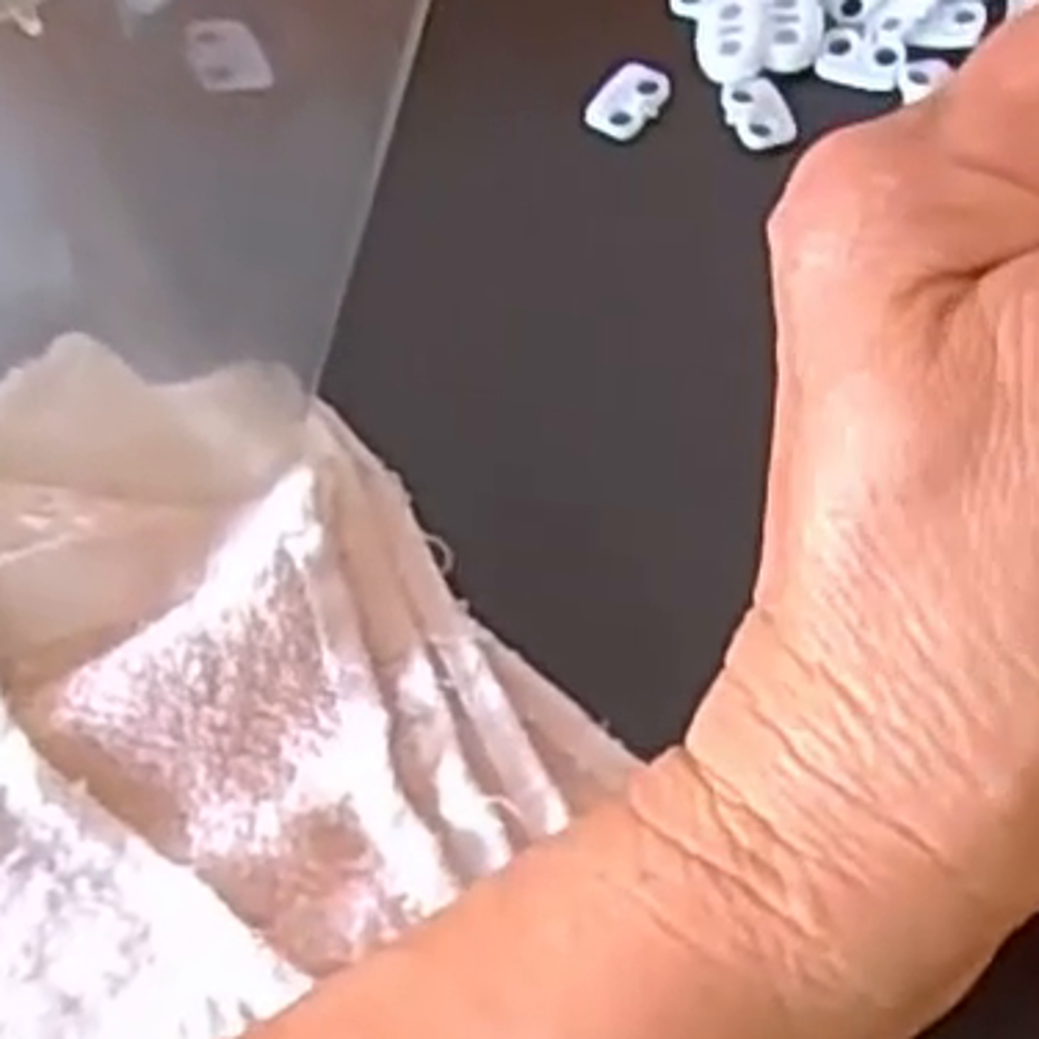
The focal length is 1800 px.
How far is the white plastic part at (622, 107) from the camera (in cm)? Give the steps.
Edge pixels: (657, 68), (600, 137)
True span ≈ 1.9 cm
Span in the image = √((657 - 600)² + (137 - 68)²) = 89 px
Distance = focal length × true span / span in the image = 1800 × 1.9 / 89 = 38.4 cm
